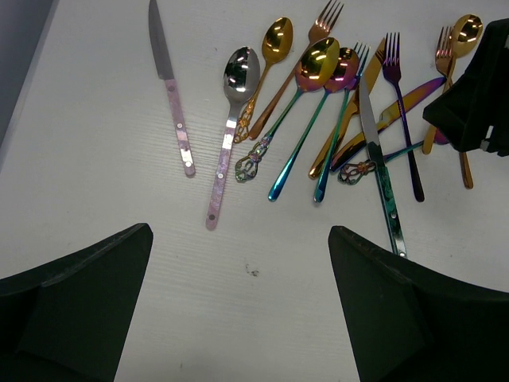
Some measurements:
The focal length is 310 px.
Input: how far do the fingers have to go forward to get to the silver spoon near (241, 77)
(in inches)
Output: ~9.5 inches
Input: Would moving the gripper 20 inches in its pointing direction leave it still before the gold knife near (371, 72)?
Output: nope
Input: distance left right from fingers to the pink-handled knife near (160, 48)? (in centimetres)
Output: left: 10.4 centimetres
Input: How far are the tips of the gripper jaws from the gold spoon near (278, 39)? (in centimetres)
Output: ~29.8 centimetres
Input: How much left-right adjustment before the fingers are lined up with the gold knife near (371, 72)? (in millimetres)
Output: right: 156 millimetres
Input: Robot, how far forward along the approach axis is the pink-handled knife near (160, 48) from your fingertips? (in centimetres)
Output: ~28.5 centimetres
